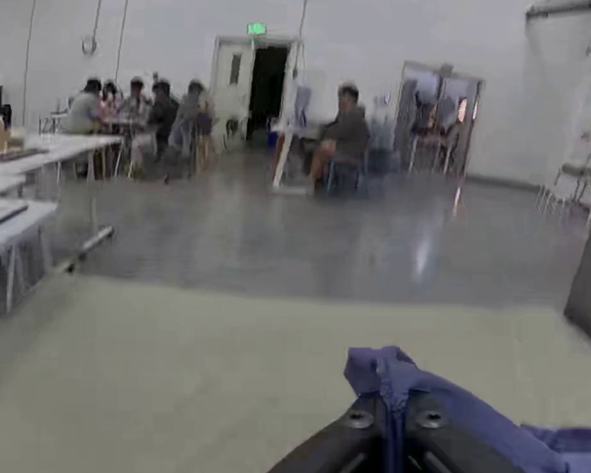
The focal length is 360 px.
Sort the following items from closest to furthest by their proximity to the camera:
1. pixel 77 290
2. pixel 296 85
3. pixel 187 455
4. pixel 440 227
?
1. pixel 187 455
2. pixel 77 290
3. pixel 440 227
4. pixel 296 85

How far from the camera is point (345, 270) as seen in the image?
2.62 m

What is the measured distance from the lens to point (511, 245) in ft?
11.37

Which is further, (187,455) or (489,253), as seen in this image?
(489,253)

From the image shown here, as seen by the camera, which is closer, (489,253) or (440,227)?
(489,253)

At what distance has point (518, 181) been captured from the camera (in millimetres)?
6688

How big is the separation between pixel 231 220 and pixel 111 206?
1247 millimetres

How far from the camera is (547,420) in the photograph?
673 millimetres

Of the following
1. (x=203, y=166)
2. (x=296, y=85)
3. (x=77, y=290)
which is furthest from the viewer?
(x=296, y=85)

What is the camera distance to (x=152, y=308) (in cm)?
109.0

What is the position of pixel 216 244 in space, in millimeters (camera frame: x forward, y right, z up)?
(2828, -613, -61)

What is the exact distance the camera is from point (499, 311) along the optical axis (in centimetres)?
119.0

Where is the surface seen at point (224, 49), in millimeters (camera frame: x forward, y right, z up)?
(6089, -1443, 3321)

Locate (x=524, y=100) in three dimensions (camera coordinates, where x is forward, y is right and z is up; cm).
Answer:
(606.7, 453.1, 286.7)

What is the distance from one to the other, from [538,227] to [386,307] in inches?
168.94

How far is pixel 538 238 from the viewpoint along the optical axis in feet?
12.31

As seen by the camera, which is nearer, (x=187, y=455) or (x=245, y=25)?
(x=187, y=455)

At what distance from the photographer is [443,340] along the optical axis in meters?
1.02

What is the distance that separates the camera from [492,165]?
6.64 metres

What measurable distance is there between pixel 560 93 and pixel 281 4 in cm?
598.0

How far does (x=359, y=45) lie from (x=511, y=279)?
5.10 metres

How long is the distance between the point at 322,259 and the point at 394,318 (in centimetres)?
164.0

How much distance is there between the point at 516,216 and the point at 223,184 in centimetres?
410.1
